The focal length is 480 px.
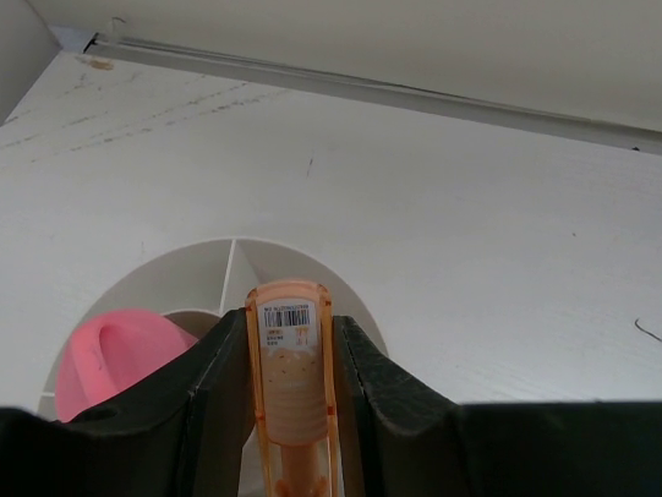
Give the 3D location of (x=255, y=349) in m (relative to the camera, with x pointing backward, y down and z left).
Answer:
(-0.113, 0.024, 0.018)

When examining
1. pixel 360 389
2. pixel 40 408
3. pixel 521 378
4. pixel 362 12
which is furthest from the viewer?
pixel 362 12

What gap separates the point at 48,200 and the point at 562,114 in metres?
0.388

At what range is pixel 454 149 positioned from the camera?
0.332m

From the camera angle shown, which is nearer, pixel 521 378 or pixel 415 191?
pixel 521 378

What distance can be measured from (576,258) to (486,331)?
2.75 inches

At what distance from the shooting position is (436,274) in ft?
0.952

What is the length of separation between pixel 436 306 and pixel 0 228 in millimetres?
334

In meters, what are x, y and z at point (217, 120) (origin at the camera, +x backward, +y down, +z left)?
(-0.379, -0.101, 0.090)

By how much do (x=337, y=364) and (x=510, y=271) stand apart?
214mm

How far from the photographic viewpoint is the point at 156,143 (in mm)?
378

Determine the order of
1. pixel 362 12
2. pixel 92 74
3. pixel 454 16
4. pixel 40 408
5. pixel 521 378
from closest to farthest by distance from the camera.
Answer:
pixel 40 408 < pixel 521 378 < pixel 454 16 < pixel 362 12 < pixel 92 74

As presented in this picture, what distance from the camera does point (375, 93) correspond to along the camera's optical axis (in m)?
0.373

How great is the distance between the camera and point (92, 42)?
0.475 metres

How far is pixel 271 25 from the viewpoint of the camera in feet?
1.235

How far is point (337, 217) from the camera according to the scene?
320 mm

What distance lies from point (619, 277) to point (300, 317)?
9.03 inches

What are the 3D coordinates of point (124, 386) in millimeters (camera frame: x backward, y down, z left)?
(-120, 36, 54)

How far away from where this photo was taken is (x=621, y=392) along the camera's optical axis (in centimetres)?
24.5

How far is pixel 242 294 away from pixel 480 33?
23.6cm

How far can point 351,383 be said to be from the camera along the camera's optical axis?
3.53 inches

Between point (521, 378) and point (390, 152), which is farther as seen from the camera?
point (390, 152)

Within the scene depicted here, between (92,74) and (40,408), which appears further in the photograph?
(92,74)
